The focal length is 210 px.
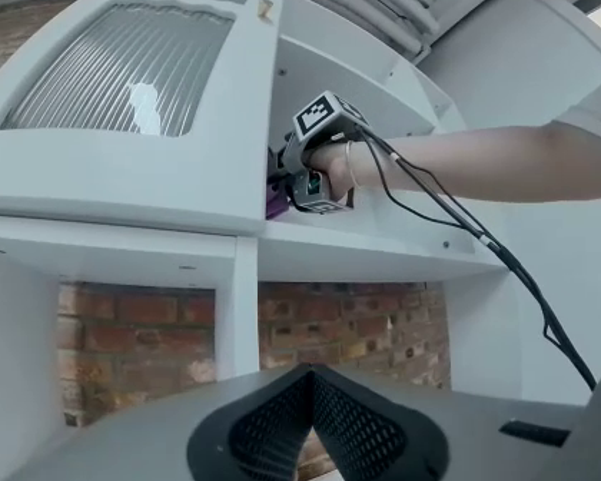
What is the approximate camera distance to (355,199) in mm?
579

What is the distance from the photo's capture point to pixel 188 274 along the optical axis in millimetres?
210

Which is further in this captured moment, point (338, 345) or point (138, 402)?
point (338, 345)

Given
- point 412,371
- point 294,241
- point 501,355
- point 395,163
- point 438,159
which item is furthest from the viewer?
point 412,371

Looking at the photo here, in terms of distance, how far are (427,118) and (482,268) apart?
0.38m

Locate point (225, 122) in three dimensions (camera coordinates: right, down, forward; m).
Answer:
(-0.060, -0.094, 0.158)

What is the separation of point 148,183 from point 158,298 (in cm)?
34.5

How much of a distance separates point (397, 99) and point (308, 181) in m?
0.29

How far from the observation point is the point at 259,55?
7.94 inches

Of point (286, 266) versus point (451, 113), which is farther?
point (451, 113)

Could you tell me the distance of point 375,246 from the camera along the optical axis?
214 millimetres

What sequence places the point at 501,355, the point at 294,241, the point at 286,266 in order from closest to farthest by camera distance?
the point at 294,241, the point at 286,266, the point at 501,355

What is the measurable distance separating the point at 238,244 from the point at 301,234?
0.05 meters

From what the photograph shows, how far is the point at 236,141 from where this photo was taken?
15.6 centimetres

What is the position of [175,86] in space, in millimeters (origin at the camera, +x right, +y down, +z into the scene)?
(-110, -134, 155)

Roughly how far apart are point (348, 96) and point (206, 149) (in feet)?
1.15

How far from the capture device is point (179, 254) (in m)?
0.13

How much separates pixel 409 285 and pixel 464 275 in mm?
192

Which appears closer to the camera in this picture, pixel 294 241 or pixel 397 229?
pixel 294 241

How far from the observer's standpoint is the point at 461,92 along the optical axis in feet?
2.92

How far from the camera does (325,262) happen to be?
10.21 inches

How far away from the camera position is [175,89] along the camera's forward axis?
0.15 metres

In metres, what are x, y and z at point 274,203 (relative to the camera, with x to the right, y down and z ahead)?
(-0.046, -0.064, 0.374)
